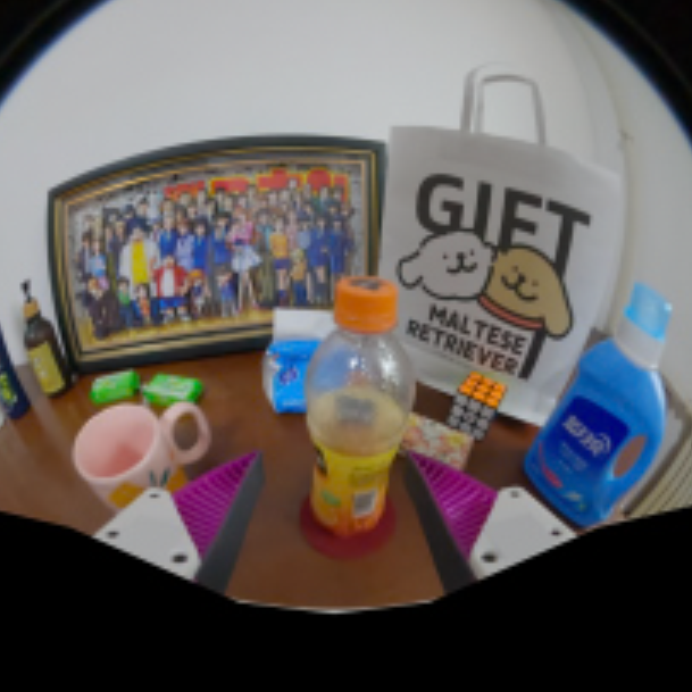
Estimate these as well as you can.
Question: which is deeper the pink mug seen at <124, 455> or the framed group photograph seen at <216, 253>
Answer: framed group photograph

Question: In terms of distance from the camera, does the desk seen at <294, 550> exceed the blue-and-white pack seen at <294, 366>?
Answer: Nope.

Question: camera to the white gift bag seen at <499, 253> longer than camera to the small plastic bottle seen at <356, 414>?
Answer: Yep.

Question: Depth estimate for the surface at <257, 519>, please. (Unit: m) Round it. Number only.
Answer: 0.23

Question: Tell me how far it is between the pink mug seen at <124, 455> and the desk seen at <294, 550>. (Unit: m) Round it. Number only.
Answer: 0.19

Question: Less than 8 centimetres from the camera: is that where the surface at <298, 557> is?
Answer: Nope.

